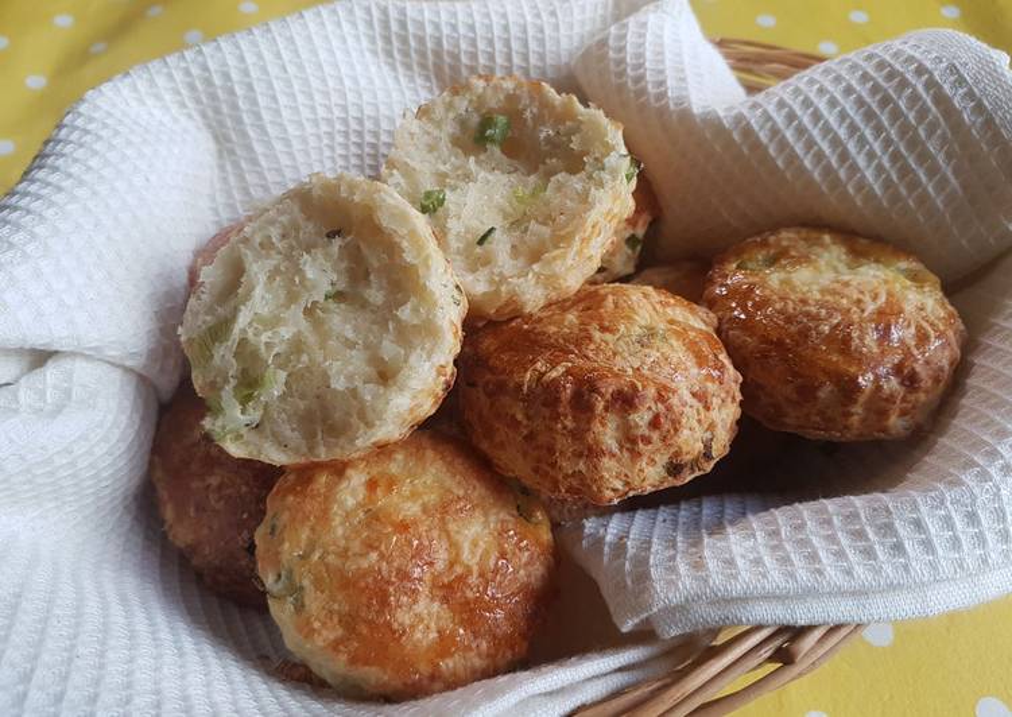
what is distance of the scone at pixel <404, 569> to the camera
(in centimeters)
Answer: The camera is separated from the scone at pixel <404, 569> by 27.7 cm.
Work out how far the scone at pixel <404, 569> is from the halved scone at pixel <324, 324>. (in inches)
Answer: The distance from the scone at pixel <404, 569> to the halved scone at pixel <324, 324> is 2.1 in.
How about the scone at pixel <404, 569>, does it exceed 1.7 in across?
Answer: Yes.
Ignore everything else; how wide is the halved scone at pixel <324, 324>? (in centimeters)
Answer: The breadth of the halved scone at pixel <324, 324> is about 6.2 cm.
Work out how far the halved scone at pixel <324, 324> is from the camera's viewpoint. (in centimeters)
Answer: Looking through the camera, the halved scone at pixel <324, 324> is about 27.7 cm away.
